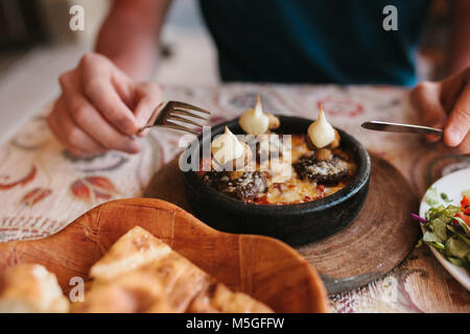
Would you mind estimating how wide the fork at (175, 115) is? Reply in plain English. Looks like 0.029 m.
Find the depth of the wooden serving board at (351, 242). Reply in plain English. The wooden serving board at (351, 242) sits about 0.531 m away.
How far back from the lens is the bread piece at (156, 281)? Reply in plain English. The camera is 0.420 m from the bread piece at (156, 281).
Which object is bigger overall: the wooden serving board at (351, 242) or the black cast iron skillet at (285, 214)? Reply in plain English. It's the wooden serving board.
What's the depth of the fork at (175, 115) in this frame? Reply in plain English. Looks like 0.625 m.
